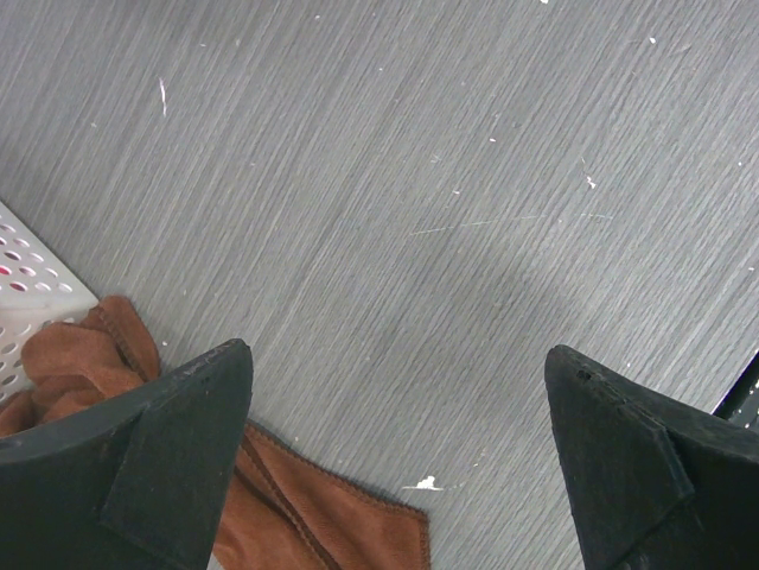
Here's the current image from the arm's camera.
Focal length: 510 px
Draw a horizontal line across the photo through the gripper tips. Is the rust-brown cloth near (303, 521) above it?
No.

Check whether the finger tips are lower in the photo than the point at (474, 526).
No.

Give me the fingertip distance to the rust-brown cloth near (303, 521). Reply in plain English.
About 19.4cm.

